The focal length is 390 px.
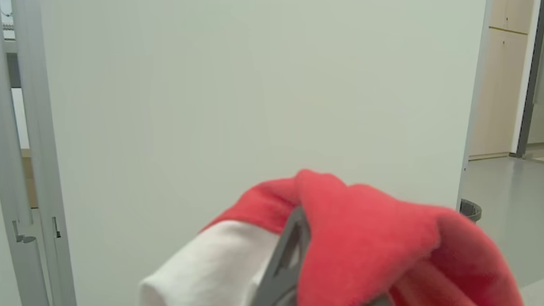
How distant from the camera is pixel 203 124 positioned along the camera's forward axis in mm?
722

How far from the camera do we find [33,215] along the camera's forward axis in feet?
2.056

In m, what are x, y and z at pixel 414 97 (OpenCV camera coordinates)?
(0.352, -0.137, 0.948)

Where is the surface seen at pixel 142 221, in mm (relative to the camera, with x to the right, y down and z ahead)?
(-228, 122, 698)

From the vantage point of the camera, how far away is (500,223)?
2130mm

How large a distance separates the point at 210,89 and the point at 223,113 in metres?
0.050

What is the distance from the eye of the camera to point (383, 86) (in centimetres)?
90.0

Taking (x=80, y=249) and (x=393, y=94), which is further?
(x=393, y=94)

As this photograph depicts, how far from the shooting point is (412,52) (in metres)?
0.921

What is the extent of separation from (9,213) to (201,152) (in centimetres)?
30.8

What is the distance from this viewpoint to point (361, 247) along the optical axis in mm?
78

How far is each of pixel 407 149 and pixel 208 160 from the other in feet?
1.697

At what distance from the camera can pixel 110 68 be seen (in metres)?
0.641

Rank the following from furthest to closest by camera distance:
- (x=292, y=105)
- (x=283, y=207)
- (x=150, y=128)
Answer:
(x=292, y=105) → (x=150, y=128) → (x=283, y=207)

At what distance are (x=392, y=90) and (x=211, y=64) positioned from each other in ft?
1.437

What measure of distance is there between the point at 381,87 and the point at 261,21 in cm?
32.5

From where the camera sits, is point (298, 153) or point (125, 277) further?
point (298, 153)

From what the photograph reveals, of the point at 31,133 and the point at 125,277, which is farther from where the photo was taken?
the point at 125,277

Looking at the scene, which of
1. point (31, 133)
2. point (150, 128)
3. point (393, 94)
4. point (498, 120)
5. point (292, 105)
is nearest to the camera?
point (31, 133)

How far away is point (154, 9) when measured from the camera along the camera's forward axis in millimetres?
656

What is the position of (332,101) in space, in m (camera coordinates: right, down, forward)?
(0.130, -0.110, 0.839)

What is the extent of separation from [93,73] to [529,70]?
4.376 meters

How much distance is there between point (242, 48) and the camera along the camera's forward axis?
28.80 inches
